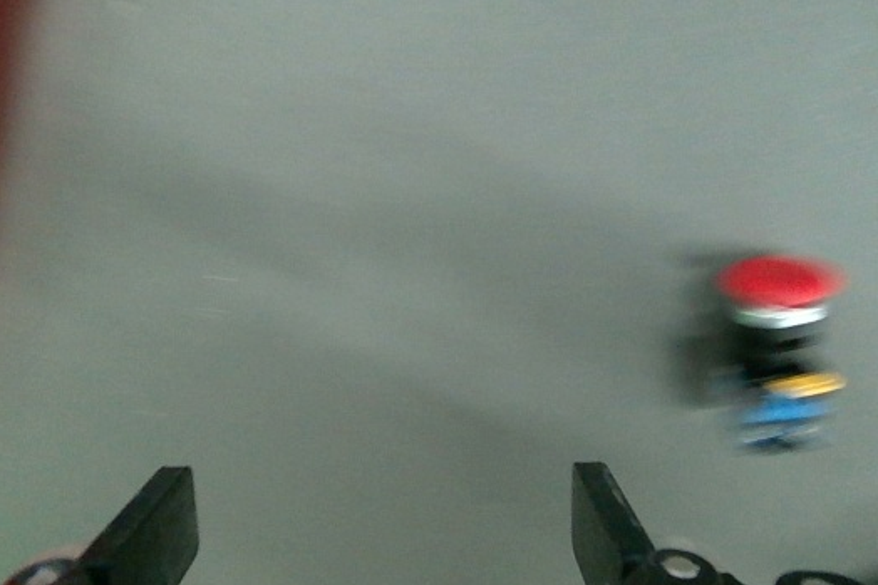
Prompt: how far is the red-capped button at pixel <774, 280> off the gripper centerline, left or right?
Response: 15.1 cm to the right

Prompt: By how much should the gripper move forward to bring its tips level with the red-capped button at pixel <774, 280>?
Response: 10.2 cm

